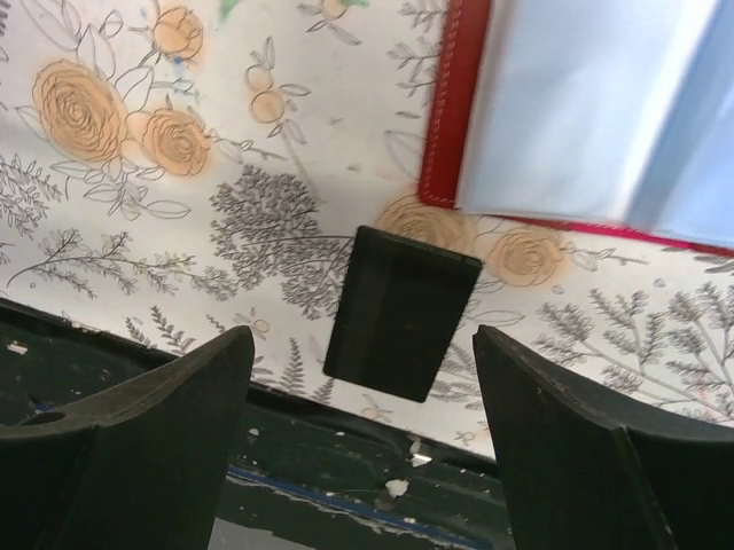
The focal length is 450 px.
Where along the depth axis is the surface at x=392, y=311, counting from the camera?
0.202 m

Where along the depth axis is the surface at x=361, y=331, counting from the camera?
0.210 m

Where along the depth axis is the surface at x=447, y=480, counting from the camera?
0.259 m

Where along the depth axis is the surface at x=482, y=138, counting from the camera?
0.141 m

